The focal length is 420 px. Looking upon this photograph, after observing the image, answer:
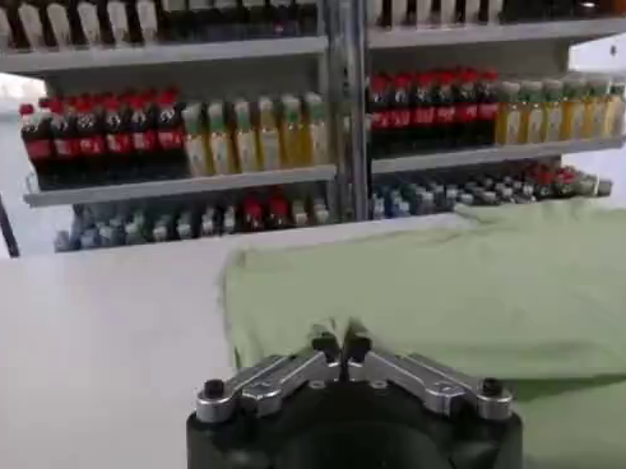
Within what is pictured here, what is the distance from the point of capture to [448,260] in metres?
0.47

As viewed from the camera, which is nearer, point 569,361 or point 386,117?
point 569,361

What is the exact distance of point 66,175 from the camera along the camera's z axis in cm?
119.7

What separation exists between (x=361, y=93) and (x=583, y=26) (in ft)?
2.48

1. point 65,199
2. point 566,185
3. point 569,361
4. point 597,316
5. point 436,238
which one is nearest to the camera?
point 569,361

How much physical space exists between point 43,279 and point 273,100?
36.82 inches

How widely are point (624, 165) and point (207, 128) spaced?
1.90 meters

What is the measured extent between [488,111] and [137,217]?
3.769 feet

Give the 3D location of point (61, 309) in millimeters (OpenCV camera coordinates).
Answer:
(-254, 75, 423)

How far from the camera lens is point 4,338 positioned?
1.249 feet

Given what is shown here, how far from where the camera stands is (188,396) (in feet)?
0.97

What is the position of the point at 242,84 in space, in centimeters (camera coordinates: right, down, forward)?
(-23.9, -51.1, 144.2)

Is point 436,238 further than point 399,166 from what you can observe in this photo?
No

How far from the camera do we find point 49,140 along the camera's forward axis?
1.15 meters

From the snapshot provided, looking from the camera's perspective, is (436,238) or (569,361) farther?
(436,238)

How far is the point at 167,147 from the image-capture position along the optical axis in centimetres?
120.3

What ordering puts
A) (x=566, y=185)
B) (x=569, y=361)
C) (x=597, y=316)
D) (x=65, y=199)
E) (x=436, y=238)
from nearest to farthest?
(x=569, y=361)
(x=597, y=316)
(x=436, y=238)
(x=65, y=199)
(x=566, y=185)

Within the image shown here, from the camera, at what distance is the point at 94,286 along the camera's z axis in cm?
46.7

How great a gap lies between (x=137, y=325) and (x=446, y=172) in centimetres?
139.4

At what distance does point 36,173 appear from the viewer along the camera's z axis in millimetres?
1201

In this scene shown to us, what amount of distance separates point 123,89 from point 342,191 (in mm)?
808

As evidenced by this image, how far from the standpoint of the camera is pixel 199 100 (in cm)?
143.3

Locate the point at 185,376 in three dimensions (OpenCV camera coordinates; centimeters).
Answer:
(-9.7, 10.8, 31.8)
